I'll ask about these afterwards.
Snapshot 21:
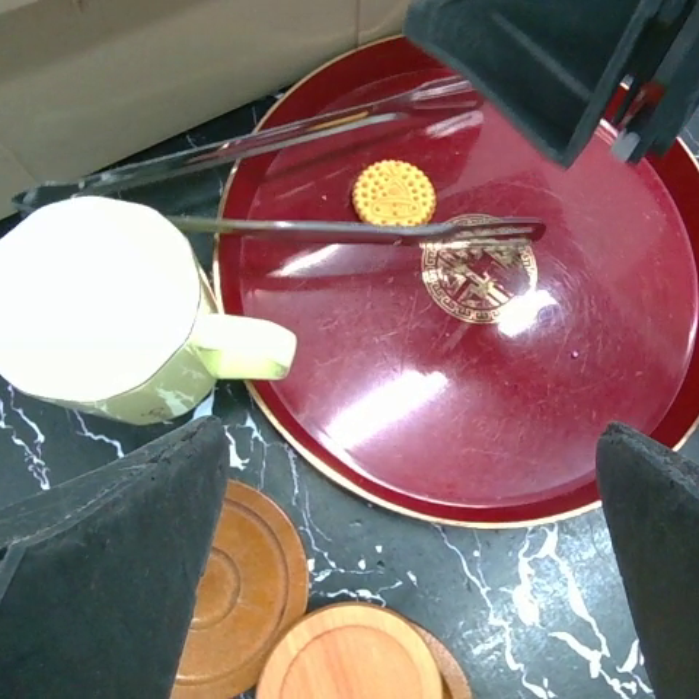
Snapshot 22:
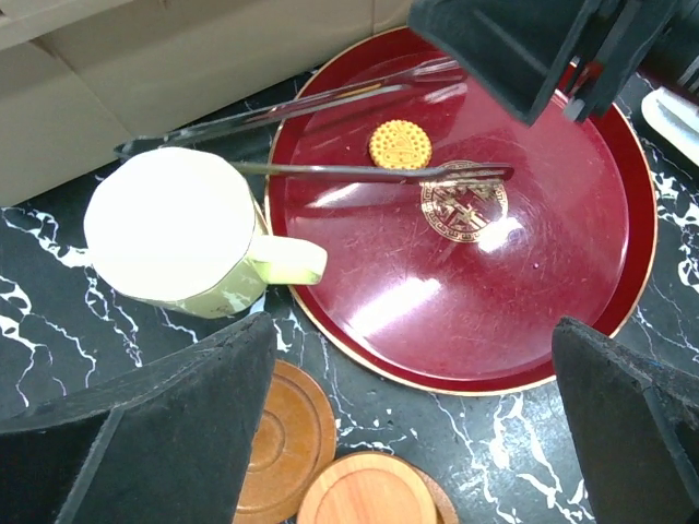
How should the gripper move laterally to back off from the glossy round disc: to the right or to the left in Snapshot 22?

left

